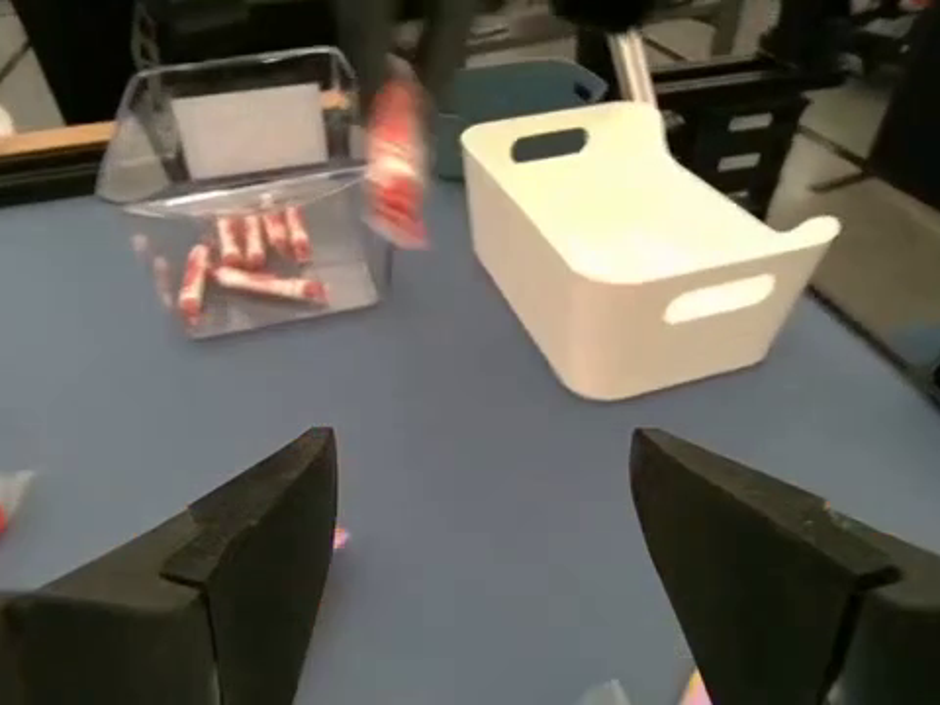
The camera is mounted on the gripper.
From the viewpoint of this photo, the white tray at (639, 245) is 43.0 cm away.
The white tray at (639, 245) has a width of 20.3 cm.
